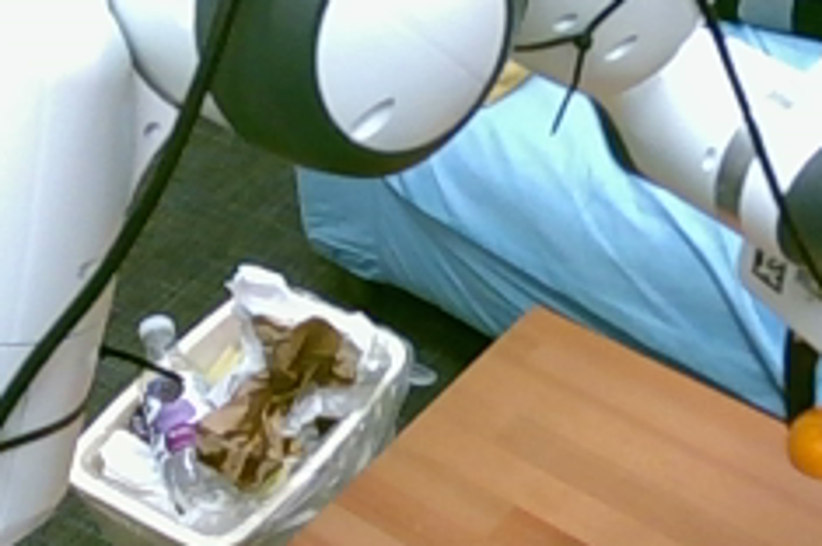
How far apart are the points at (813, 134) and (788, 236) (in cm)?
5.5
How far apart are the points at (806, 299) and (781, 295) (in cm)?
2.6
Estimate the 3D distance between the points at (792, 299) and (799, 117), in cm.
22.6
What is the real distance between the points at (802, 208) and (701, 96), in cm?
9.3
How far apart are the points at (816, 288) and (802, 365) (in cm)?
7.5
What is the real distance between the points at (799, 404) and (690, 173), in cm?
27.7
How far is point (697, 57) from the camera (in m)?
0.592
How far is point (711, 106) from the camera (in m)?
0.790
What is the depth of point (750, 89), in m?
0.786
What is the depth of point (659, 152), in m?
0.813
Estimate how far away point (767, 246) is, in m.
0.790
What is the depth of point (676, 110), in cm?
80.1
